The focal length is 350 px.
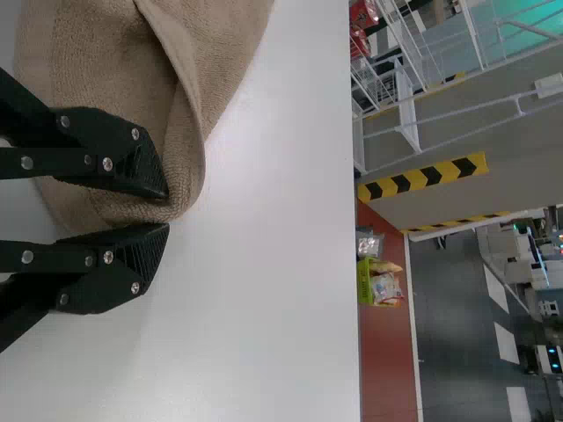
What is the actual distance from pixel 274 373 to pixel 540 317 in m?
14.342

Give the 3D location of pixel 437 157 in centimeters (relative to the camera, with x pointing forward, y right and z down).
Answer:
(210.9, 92.9, -31.3)

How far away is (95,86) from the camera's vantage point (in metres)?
0.201

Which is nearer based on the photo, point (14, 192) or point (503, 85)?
point (14, 192)

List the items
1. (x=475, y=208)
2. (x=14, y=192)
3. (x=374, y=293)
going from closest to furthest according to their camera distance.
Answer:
1. (x=14, y=192)
2. (x=374, y=293)
3. (x=475, y=208)

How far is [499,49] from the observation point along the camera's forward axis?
79.28 inches

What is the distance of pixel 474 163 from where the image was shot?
1956 millimetres

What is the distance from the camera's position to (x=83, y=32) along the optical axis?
19.7 cm

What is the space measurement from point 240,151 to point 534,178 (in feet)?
7.495

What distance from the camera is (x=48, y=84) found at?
0.184 metres

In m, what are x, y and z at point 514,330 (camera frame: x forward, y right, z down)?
(6.965, 4.640, 2.471)

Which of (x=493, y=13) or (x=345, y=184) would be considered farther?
(x=493, y=13)

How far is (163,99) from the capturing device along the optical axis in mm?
227

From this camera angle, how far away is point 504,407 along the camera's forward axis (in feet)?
15.443

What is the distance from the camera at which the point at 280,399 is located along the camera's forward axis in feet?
0.869

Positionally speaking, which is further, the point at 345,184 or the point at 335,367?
the point at 345,184

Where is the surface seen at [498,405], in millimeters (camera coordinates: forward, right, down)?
(4436, 2750, 2554)

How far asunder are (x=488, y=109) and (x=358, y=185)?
896 mm

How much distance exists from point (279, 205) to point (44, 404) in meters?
0.214

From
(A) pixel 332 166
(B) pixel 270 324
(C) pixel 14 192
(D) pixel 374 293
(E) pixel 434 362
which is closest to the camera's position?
(C) pixel 14 192

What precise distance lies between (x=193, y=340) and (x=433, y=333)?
3299 millimetres

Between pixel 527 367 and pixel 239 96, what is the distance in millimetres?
8943

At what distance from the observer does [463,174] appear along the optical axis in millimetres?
2011
